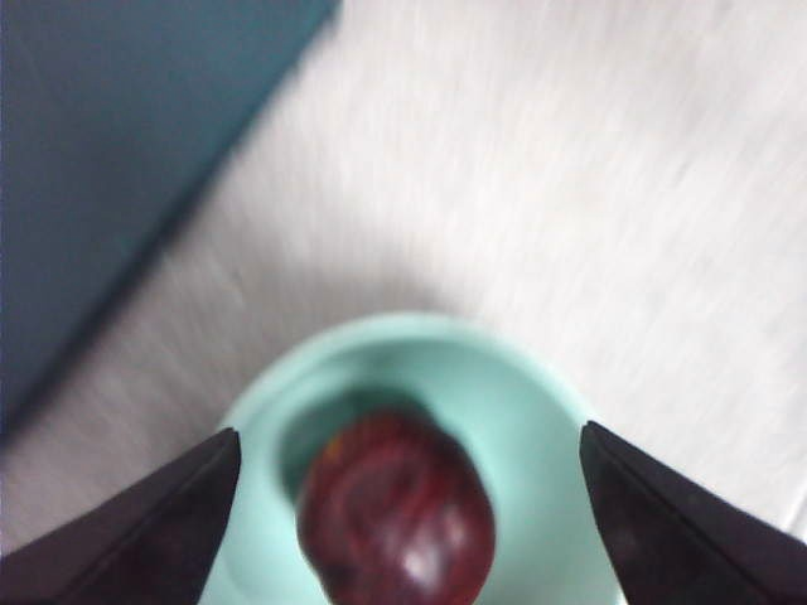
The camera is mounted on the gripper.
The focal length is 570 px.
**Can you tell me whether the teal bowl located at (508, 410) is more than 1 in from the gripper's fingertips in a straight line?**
yep

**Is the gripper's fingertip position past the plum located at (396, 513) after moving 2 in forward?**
yep

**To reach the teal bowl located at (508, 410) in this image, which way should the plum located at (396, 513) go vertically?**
up

